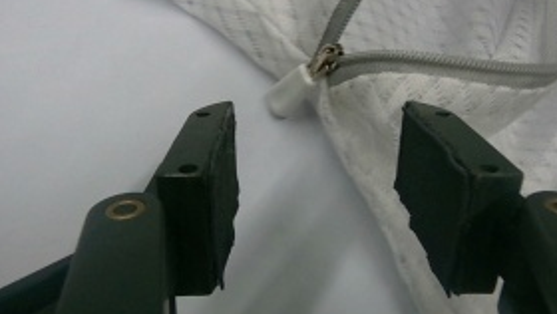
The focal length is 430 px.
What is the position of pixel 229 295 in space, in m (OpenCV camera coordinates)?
(-0.013, 0.036, 0.114)

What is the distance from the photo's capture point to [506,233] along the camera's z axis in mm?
74

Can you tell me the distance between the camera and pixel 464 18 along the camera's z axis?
0.530 ft

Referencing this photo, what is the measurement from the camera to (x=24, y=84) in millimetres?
132

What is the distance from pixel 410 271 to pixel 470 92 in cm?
5.9

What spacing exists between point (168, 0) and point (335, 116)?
74 mm

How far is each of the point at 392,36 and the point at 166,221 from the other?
117 mm

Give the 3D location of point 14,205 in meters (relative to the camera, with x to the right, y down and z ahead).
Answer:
(-0.070, 0.013, 0.117)

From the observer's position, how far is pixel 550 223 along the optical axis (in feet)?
0.211

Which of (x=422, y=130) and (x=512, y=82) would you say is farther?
(x=512, y=82)

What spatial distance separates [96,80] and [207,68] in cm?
3.5

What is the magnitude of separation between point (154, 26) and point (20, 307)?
0.355 ft

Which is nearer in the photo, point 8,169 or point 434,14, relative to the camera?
point 8,169

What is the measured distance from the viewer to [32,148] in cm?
12.4

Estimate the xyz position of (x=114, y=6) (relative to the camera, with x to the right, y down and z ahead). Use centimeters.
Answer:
(-5.6, -5.1, 14.8)

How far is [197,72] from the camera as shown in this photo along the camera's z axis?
5.57 inches

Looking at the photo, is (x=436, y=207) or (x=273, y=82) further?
(x=273, y=82)

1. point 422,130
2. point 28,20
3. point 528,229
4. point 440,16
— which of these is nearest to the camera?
point 528,229

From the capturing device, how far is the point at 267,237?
12.2cm

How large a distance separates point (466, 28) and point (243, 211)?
109 mm

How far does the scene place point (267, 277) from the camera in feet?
0.384

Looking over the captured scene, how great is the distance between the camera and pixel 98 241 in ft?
0.208

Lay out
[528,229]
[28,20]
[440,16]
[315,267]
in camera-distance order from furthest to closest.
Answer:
[440,16] > [28,20] > [315,267] > [528,229]
